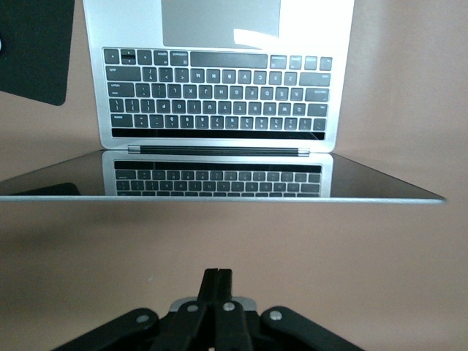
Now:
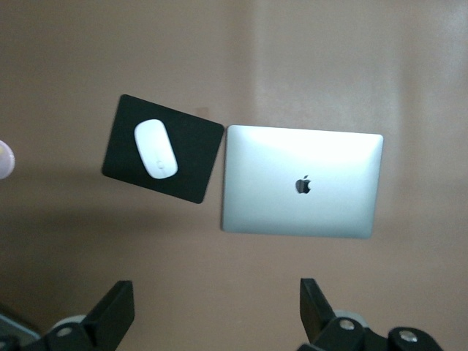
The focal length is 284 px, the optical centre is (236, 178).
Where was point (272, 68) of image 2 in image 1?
out of view
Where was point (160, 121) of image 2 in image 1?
out of view
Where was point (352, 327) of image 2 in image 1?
on the gripper
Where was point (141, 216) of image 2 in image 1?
out of view
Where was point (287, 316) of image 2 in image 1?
[219, 268]
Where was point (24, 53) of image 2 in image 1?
out of view
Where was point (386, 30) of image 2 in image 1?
out of view
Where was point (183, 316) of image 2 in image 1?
[69, 275]
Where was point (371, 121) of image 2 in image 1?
out of view
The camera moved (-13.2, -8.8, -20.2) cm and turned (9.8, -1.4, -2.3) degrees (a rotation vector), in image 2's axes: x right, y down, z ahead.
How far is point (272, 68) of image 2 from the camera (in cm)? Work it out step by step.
Same point in image 1: out of view, so can't triangulate
Depth by eye: about 52.9 cm
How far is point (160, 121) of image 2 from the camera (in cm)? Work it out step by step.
Same point in image 1: out of view, so can't triangulate
Depth by eye: about 53.2 cm
